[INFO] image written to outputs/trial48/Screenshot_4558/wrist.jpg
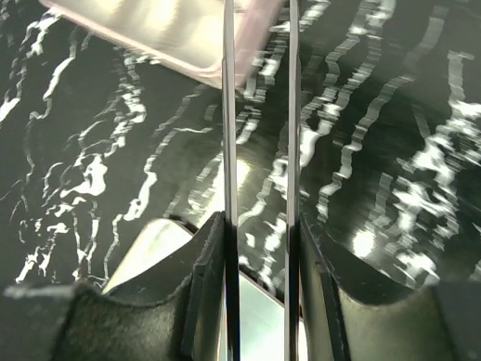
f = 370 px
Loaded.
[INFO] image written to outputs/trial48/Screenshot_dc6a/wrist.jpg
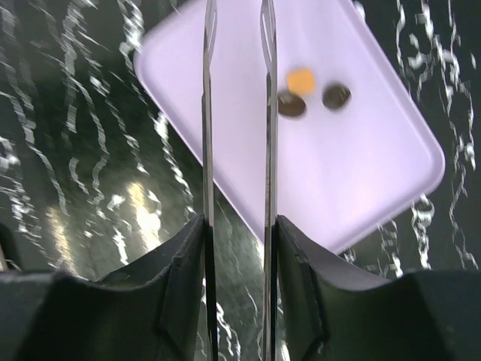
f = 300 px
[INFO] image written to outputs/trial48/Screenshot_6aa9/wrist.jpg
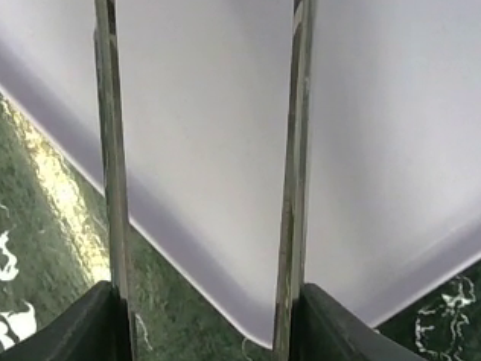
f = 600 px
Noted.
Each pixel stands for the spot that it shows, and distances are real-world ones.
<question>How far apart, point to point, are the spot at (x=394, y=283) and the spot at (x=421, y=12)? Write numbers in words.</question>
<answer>Ten centimetres.</answer>
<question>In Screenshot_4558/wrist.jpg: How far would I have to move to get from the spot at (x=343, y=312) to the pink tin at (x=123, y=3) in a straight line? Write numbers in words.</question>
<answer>Thirty-three centimetres.</answer>
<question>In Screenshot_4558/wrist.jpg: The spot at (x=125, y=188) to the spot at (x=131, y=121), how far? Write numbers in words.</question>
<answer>Six centimetres.</answer>
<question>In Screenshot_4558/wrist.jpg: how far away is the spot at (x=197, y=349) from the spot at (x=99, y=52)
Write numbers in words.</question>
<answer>Thirty-five centimetres.</answer>
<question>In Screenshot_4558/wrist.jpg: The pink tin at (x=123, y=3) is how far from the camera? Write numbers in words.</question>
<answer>Thirty-one centimetres.</answer>
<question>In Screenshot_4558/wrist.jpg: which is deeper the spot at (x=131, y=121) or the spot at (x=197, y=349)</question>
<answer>The spot at (x=131, y=121).</answer>
